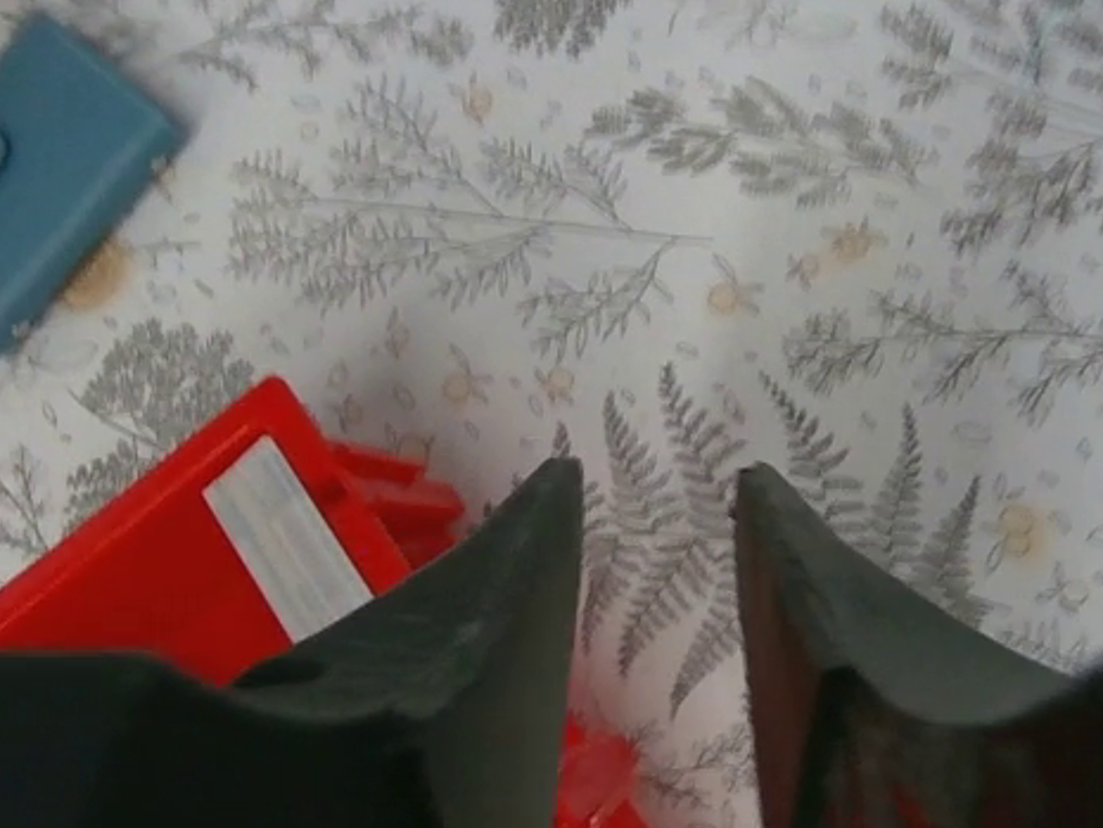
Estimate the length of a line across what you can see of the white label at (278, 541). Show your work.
True size: about 2.2 cm
Opposite edges: (245, 562), (322, 516)
Size in pixels = sqrt((322 - 245)^2 + (562 - 516)^2) = 90 px
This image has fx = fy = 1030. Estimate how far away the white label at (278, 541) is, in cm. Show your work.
Depth = focal length * true size / size in pixels = 1030 * 2.2 / 90 = 25.2 cm
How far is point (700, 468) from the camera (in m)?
0.305
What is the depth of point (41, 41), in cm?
35.4
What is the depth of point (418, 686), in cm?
7.0
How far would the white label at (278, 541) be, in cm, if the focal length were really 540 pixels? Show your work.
Depth = focal length * true size / size in pixels = 540 * 2.2 / 90 = 13.2 cm
